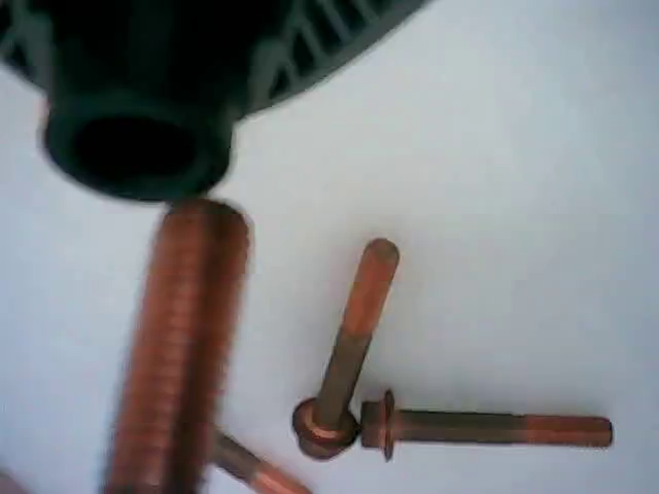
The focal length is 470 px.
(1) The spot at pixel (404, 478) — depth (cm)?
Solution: 21.3 centimeters
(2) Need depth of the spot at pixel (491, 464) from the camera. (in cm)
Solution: 21.4 centimeters
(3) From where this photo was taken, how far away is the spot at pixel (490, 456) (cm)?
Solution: 21.4 centimeters
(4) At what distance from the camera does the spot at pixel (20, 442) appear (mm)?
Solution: 211 millimeters
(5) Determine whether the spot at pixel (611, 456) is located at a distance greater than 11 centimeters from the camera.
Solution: Yep
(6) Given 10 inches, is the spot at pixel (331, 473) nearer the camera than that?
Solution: Yep
